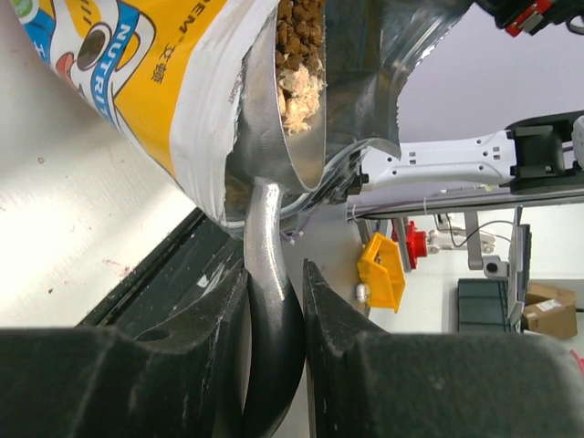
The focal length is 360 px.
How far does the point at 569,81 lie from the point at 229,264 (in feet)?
2.081

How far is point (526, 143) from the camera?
447 mm

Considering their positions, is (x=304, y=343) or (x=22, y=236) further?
(x=22, y=236)

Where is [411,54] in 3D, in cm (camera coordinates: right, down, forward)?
(6.8, -9.8, 20.6)

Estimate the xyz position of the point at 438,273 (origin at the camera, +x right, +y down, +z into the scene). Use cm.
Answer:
(126.7, 43.9, 313.0)

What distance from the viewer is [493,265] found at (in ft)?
2.683

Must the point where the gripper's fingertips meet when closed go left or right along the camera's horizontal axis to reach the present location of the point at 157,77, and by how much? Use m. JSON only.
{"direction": "left", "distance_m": 0.047}

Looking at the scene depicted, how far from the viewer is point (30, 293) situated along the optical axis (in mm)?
249

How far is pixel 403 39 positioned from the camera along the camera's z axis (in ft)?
0.671

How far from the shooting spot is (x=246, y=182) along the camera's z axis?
0.136 metres

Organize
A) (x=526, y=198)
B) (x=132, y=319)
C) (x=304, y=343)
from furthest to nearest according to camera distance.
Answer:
(x=526, y=198)
(x=132, y=319)
(x=304, y=343)

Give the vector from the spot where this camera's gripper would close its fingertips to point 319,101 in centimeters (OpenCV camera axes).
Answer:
(1.9, -7.8, 2.5)

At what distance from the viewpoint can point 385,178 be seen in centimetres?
47.2

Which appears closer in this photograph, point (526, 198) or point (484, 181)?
point (484, 181)

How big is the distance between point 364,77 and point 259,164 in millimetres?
121

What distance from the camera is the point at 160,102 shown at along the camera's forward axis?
137mm

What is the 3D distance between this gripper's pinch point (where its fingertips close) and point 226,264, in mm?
313

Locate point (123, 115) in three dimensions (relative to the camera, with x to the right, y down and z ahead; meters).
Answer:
(-0.075, -0.048, 0.156)

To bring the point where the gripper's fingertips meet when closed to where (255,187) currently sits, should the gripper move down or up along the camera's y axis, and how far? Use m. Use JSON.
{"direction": "up", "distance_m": 0.032}

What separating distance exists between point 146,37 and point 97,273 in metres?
0.216

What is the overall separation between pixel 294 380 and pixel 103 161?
0.277 meters

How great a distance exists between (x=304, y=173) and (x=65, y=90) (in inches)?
9.22

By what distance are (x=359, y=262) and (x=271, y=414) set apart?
32.65 inches

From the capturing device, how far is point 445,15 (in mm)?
196

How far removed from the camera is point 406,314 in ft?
9.601

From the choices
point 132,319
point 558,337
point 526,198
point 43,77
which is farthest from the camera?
point 558,337

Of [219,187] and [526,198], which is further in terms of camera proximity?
[526,198]
